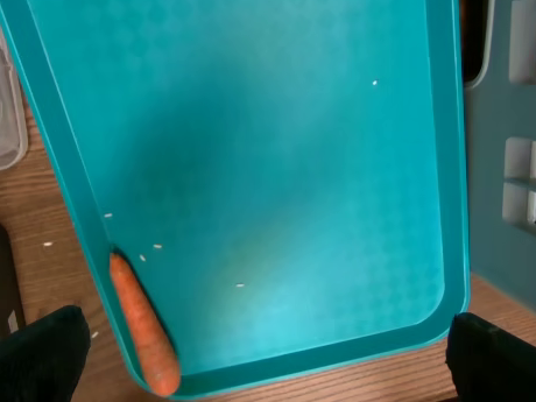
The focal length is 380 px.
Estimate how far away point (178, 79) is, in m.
0.272
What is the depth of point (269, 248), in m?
0.313
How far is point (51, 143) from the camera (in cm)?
26.4
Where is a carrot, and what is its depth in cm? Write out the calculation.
Location: (157, 359)
Opposite edges: (129, 328), (157, 319)
Apparent size = √((157 - 129)² + (328 - 319)²) = 29 px
True size ≈ 2.2 cm
Distance from the camera = focal length · true size / apparent size = 380 · 2.2 / 29 = 28.8 cm
